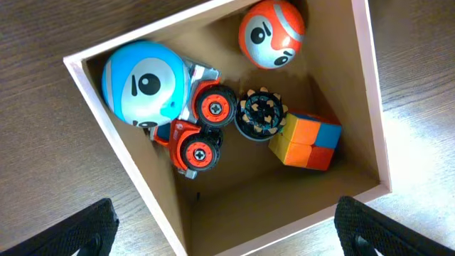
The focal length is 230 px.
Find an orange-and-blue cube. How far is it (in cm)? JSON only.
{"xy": [306, 139], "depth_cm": 22.8}
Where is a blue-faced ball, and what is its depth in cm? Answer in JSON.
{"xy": [146, 82], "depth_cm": 14.1}
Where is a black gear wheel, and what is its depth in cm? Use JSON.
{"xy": [261, 112], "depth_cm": 23.3}
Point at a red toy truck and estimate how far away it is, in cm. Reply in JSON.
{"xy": [197, 135], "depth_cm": 20.0}
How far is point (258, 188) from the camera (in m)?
0.265
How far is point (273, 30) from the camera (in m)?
0.187
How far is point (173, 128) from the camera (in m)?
0.204
